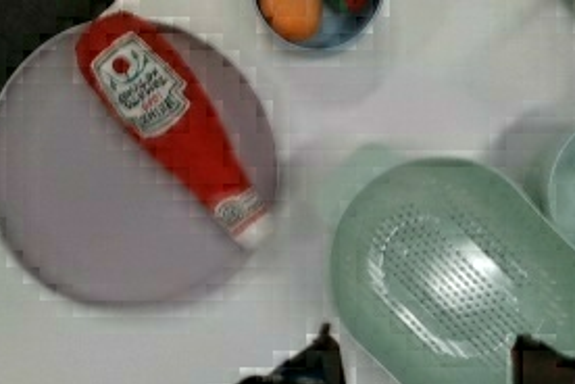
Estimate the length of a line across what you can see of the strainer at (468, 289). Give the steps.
Actual size ≈ 17.1 cm
Edges: (388, 370), (540, 218)
Apparent size = √((540 - 388)² + (370 - 218)²) = 215 px
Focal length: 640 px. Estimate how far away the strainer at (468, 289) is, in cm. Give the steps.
Distance = focal length · actual size / apparent size = 640 · 17.1 / 215 = 50.9 cm
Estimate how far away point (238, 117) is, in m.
0.53
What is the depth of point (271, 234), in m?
0.55
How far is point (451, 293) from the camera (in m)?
0.53
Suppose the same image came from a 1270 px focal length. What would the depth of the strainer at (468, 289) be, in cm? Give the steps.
Distance = focal length · actual size / apparent size = 1270 · 17.1 / 215 = 101.0 cm
